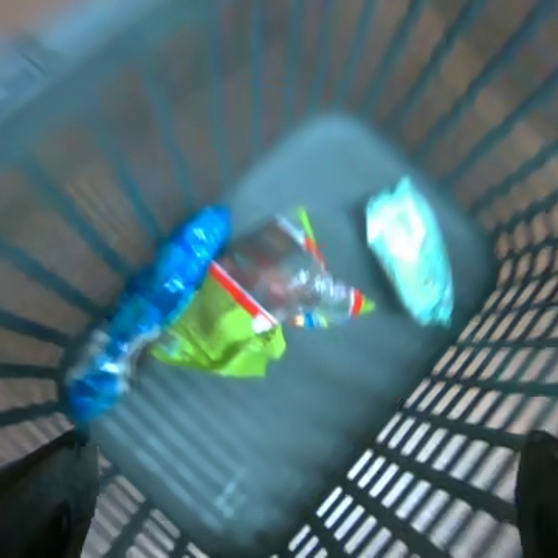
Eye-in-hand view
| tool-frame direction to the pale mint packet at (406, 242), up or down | down |
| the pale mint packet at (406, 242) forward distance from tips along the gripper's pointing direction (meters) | 0.322 |
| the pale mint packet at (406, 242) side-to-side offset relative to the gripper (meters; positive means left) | -0.089 |
